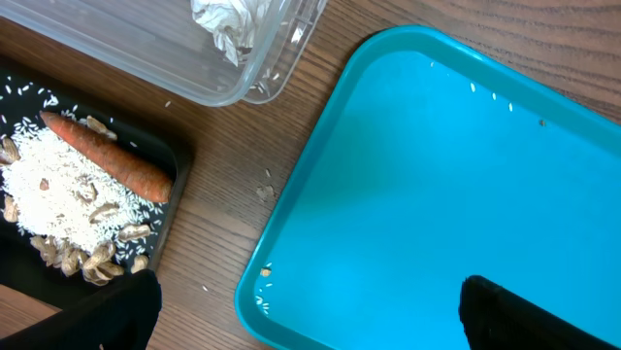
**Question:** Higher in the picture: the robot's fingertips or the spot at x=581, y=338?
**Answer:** The robot's fingertips are higher in the picture.

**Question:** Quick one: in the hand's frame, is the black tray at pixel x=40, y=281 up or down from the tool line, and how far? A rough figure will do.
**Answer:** Shift 15 cm down.

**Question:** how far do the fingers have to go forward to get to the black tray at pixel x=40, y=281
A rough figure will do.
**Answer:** The black tray: 16 cm.

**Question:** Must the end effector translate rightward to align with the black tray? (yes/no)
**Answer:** No

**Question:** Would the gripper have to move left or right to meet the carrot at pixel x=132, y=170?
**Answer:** Pretty sure it's left.

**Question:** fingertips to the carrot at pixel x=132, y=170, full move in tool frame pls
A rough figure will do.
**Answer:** The gripper should go 14 cm left, 3 cm down and 16 cm forward.

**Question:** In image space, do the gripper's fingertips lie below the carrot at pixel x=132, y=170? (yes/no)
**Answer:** Yes.

